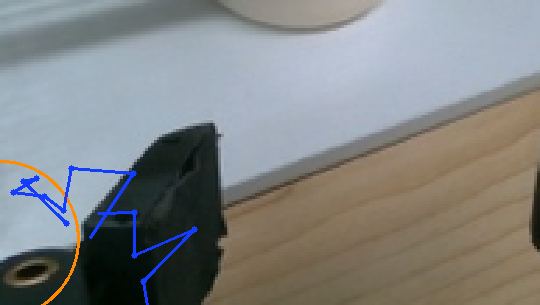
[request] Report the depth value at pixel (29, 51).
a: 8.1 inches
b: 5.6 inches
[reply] a
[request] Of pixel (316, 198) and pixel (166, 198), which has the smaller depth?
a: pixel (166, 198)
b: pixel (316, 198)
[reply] a
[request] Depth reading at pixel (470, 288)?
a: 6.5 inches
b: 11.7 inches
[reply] a
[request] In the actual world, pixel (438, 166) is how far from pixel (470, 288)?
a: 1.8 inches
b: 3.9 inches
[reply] a
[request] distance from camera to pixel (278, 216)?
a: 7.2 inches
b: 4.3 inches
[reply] a
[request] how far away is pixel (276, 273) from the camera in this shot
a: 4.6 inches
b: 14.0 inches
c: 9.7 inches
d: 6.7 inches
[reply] d
